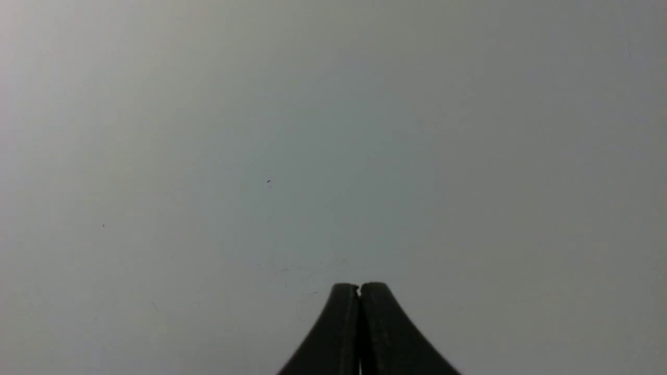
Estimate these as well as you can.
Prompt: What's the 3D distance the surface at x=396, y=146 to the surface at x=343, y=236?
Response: Roughly 0.127 meters

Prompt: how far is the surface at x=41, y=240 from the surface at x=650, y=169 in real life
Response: Roughly 0.749 meters

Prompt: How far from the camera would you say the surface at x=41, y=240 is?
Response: Roughly 0.639 meters

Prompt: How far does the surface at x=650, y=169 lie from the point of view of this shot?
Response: Roughly 0.502 meters

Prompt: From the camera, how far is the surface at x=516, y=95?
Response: Roughly 0.508 meters

